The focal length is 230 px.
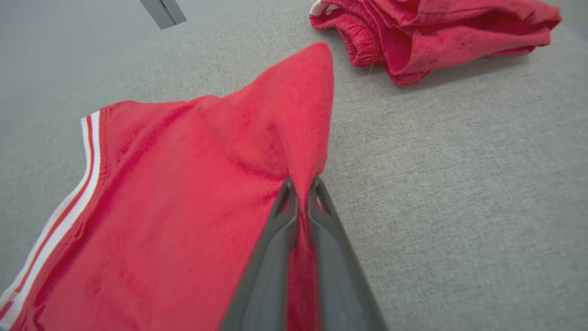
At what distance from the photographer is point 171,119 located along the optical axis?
169mm

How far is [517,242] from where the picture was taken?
12.5cm

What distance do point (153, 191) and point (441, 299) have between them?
186 mm

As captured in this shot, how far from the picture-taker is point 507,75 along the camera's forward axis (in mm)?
175

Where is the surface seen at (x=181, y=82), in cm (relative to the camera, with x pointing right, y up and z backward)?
(-11.7, 8.5, -23.3)

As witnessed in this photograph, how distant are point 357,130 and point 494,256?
113 millimetres

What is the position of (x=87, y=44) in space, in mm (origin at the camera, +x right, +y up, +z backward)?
(-550, 318, -574)

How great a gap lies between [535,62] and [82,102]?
0.45m

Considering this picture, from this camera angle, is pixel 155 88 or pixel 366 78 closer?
pixel 366 78

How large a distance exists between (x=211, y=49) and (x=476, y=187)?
0.28 metres

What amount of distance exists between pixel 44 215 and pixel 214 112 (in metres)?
0.19

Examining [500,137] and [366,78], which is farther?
[366,78]

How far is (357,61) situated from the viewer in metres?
0.18

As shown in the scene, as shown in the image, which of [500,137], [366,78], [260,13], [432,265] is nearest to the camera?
[432,265]

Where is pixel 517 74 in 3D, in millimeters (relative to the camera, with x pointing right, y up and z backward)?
(180, 72, -173)

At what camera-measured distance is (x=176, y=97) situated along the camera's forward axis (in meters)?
0.22

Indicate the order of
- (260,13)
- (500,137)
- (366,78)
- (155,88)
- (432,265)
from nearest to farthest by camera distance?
(432,265)
(500,137)
(366,78)
(155,88)
(260,13)

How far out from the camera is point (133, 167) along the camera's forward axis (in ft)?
0.54

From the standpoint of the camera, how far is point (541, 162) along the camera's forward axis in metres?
0.14

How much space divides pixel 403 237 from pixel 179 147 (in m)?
0.16

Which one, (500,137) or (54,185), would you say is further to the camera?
(54,185)

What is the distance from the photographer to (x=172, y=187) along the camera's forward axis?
14.5 cm

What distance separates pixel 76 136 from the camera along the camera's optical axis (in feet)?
0.74
